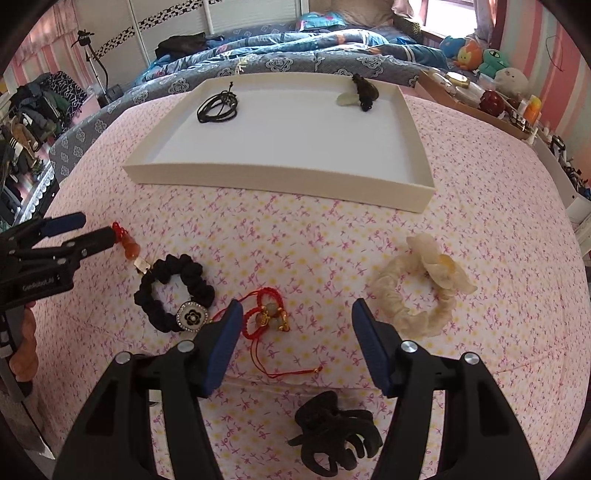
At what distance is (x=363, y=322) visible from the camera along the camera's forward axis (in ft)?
0.325

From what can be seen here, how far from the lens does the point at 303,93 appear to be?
306mm

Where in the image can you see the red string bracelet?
[267,314]

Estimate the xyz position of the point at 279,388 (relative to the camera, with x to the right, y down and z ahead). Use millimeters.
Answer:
(-11, 96, 126)

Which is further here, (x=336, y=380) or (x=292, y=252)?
(x=292, y=252)

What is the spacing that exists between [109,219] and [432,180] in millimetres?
345

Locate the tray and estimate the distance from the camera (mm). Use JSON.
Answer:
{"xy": [280, 181], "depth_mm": 189}

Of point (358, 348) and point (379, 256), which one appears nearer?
point (358, 348)

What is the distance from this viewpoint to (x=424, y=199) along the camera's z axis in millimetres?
169

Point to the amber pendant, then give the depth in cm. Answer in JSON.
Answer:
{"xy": [129, 247], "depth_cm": 17.9}

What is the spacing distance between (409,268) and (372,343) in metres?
0.084

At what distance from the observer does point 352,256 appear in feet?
0.561

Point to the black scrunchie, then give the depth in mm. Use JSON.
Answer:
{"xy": [173, 299], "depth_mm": 159}

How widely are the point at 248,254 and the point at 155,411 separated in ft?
0.503

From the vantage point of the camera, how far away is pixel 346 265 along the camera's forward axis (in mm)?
167

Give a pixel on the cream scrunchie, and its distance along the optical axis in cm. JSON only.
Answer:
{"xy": [417, 295], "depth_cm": 15.2}

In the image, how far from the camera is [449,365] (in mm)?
64

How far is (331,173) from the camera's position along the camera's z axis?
0.170m

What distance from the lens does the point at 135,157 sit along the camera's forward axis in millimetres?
217

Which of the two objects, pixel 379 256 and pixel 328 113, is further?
pixel 328 113

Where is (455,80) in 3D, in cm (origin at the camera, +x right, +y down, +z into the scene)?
(42.3, -42.8, 37.0)

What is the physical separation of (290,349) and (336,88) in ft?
1.180
